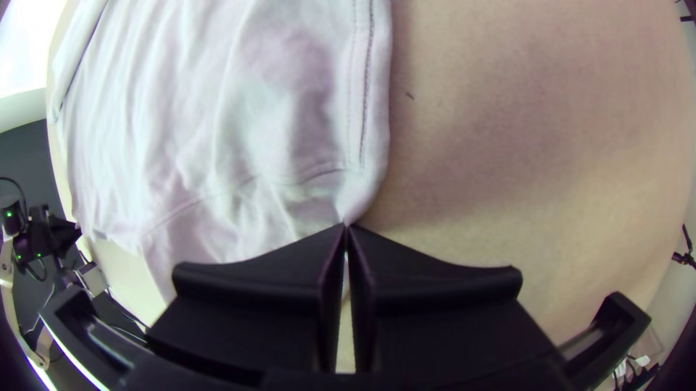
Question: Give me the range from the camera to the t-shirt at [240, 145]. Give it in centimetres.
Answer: 11.0cm

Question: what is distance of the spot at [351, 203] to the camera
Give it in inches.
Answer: 4.1in

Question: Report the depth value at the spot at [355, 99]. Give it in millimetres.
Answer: 93mm

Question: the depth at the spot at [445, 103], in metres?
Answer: 0.091m

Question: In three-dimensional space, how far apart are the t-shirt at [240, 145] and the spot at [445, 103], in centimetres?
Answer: 9.2cm

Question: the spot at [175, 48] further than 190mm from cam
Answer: no

